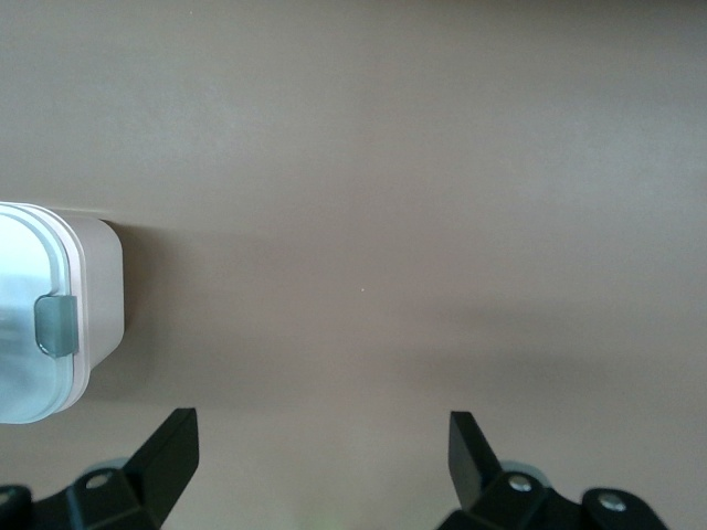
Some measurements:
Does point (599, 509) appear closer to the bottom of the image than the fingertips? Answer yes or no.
yes

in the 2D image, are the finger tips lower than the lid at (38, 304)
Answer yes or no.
yes

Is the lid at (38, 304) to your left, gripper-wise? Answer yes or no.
yes

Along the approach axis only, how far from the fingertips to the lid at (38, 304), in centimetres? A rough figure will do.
27 cm

